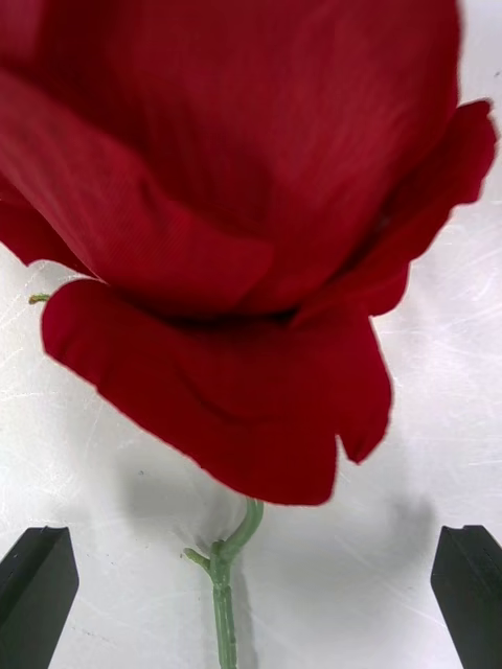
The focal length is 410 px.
What depth does the camera see the spot at (350, 237) at?
A: 8.4 cm
B: 13.1 cm
C: 20.6 cm
A
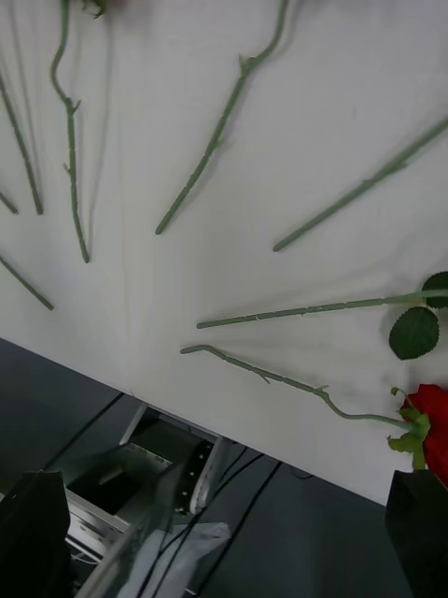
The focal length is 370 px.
What depth does the camera see the spot at (399, 478) at?
A: 9.1 cm
B: 4.7 cm
C: 1.2 cm
D: 2.4 cm
A
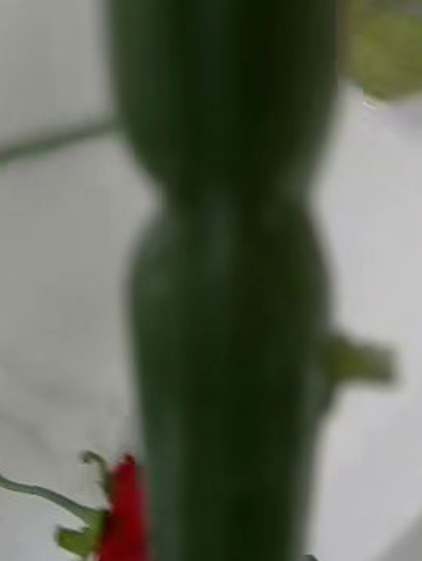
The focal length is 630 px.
What depth does the camera see the spot at (329, 130) at?
A: 40.0 cm
B: 23.7 cm
B
